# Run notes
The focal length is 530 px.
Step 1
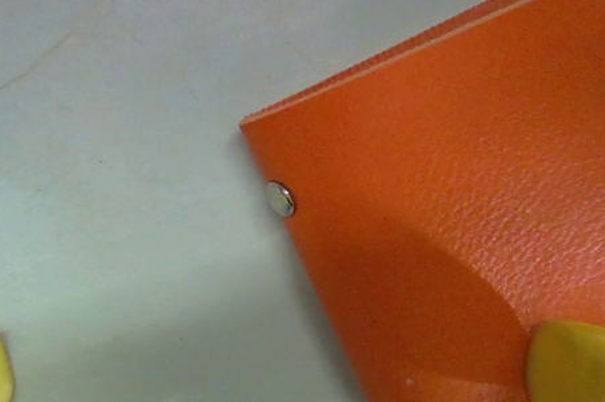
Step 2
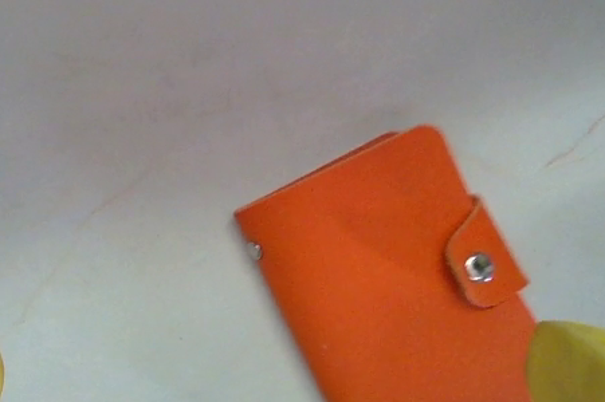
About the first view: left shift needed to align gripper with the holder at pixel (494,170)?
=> nope
